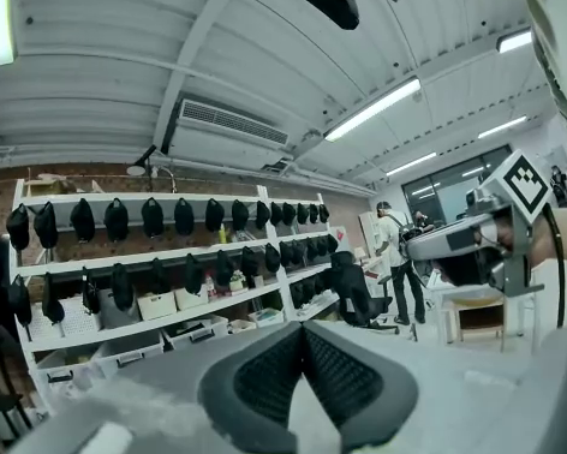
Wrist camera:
Q1. Find the difference in distance from the camera, the spot at pixel x=439, y=169 versus the spot at pixel x=186, y=102.
A1. 261 centimeters.

Q2. Which is farther out, the spot at pixel x=251, y=309 or the spot at pixel x=288, y=143?
A2. The spot at pixel x=288, y=143.

Q3. the depth at the spot at pixel x=315, y=220?
A3. 217 centimeters.

Q4. Calculate the distance from the spot at pixel x=439, y=169 to the spot at pixel x=427, y=334.
A4. 457 centimeters.

Q5. Measure how far the spot at pixel x=288, y=143 and the spot at pixel x=186, y=102 are from each other.
A5. 158 centimeters.

